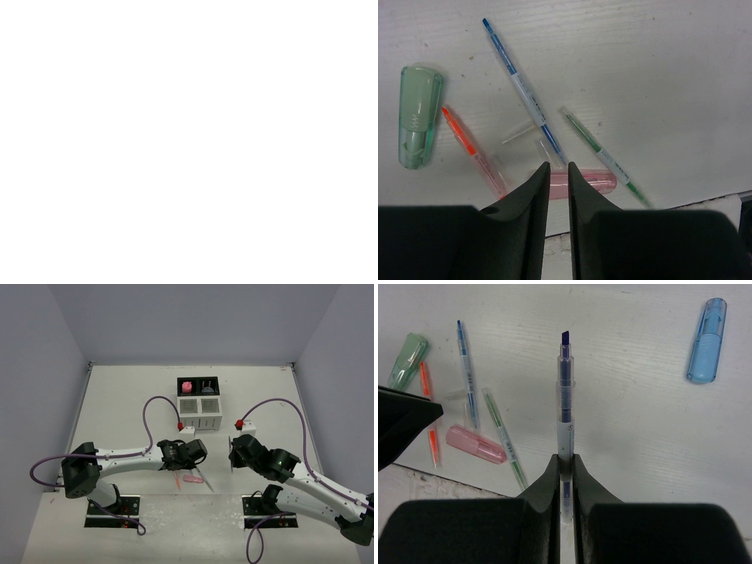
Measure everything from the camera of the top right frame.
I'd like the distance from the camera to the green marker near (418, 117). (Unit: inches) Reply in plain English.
In this image, the depth of the green marker near (418, 117) is roughly 6.9 in.

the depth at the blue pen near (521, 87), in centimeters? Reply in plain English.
The blue pen near (521, 87) has a depth from the camera of 18.9 cm.

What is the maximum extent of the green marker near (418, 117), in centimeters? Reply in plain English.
Measured along its longest side, the green marker near (418, 117) is about 8.5 cm.

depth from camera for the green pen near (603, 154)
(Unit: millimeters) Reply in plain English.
The z-distance from the camera to the green pen near (603, 154) is 217 mm.

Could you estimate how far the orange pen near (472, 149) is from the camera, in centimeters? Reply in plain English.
Looking through the camera, the orange pen near (472, 149) is about 19.7 cm away.

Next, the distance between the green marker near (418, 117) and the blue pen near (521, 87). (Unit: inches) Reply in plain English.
The estimated distance from the blue pen near (521, 87) to the green marker near (418, 117) is 3.3 in.

